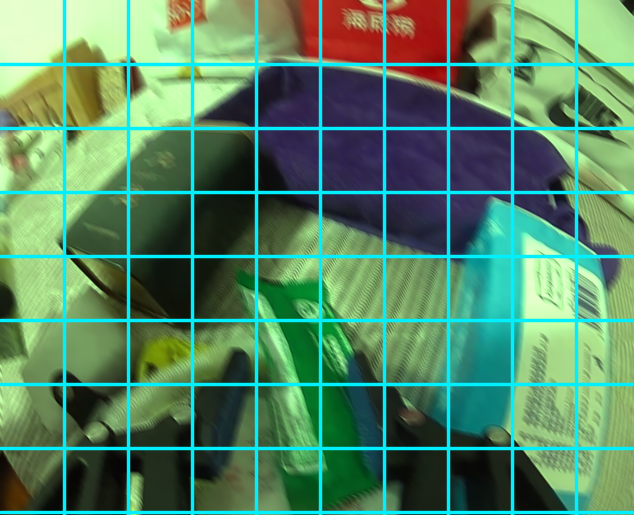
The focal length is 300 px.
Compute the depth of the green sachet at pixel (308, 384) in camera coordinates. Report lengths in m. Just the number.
0.104
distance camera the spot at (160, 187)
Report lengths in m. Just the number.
0.138
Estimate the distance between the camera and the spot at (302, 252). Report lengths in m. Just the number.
0.192
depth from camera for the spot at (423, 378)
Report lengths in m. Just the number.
0.144
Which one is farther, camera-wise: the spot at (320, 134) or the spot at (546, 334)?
spot at (320, 134)
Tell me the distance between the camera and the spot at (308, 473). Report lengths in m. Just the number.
0.075
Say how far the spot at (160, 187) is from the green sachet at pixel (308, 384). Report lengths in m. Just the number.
0.121
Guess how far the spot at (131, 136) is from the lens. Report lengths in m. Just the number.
0.307
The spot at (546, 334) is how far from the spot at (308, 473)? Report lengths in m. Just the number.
0.108
